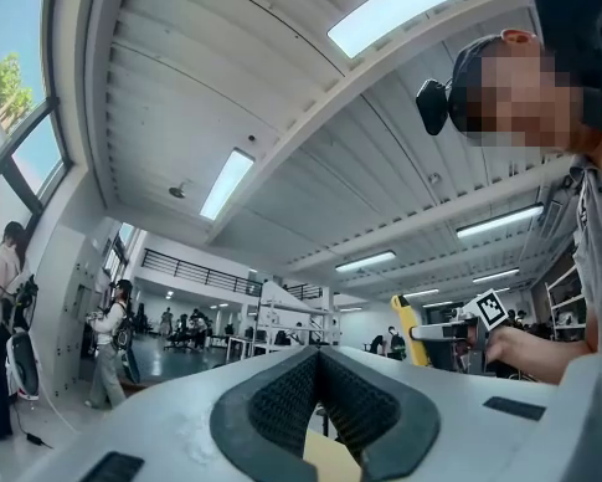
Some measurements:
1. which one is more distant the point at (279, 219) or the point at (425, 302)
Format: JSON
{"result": "point at (425, 302)"}
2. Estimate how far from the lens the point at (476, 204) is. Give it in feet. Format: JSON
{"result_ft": 5.9}
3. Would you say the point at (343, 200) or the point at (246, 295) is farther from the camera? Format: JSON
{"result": "point at (246, 295)"}
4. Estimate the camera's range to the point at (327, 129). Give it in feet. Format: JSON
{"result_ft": 5.1}
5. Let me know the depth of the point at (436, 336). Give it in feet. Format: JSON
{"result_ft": 0.8}
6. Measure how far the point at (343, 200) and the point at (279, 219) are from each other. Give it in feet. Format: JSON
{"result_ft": 3.3}
